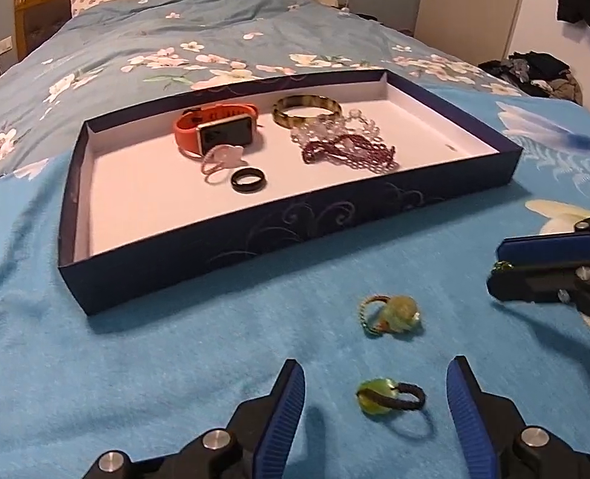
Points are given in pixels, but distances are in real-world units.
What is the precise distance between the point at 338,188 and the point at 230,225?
0.183ft

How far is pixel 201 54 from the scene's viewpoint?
768mm

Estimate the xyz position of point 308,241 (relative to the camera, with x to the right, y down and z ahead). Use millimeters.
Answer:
(7, 1, 199)

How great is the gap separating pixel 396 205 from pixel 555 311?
109mm

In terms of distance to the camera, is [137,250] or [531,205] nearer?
[137,250]

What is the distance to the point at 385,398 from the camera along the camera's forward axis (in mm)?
122

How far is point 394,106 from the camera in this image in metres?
0.353

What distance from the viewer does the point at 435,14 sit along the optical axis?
2.109 m

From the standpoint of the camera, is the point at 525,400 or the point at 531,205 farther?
the point at 531,205

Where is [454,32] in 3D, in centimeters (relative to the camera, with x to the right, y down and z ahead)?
(94.7, -138.5, 200.0)

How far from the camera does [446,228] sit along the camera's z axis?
0.208 meters

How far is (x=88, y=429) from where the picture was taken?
11.9cm

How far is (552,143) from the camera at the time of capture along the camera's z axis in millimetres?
317

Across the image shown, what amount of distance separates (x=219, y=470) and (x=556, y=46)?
2.080 metres

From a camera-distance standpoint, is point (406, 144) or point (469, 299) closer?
point (469, 299)

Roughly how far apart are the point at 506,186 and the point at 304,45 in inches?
35.45

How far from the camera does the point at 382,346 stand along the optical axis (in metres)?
0.150

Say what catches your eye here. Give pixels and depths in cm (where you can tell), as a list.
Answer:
- pale flower ring (389, 316)
- black-band ring (392, 397)
- blue blanket (129, 367): 14.2 cm
